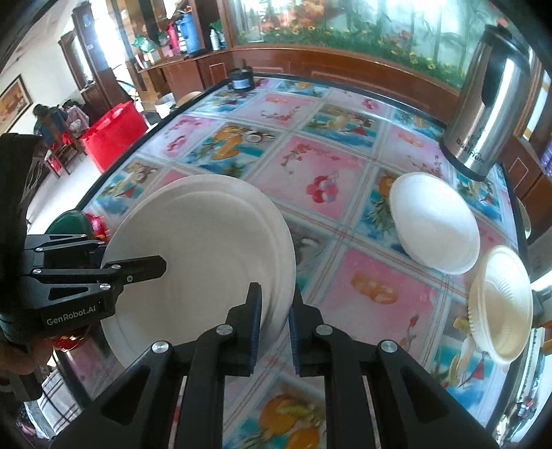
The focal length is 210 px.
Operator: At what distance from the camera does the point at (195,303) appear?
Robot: About 15.2 centimetres
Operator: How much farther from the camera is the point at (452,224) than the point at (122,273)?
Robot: About 8.3 centimetres
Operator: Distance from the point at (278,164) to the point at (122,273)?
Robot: About 24.2 centimetres
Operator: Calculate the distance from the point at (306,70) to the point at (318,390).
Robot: About 134.2 centimetres
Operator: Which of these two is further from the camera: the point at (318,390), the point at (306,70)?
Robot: The point at (306,70)
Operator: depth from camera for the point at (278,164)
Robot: About 29.2 centimetres
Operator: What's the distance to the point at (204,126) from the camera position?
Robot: About 37.1 centimetres
